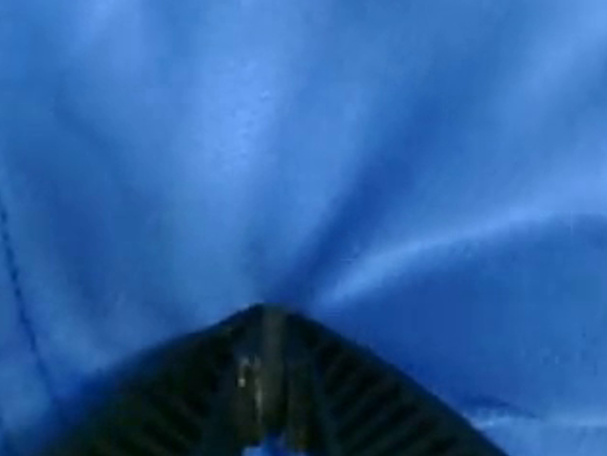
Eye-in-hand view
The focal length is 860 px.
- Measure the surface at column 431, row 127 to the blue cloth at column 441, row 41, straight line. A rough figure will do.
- 0.01 m
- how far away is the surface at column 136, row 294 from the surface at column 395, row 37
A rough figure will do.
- 0.05 m
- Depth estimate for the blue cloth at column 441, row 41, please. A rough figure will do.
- 0.10 m
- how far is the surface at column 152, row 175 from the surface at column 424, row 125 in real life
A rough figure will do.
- 0.03 m
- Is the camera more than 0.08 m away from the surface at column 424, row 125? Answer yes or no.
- yes
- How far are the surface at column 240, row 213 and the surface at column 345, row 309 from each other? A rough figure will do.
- 0.02 m
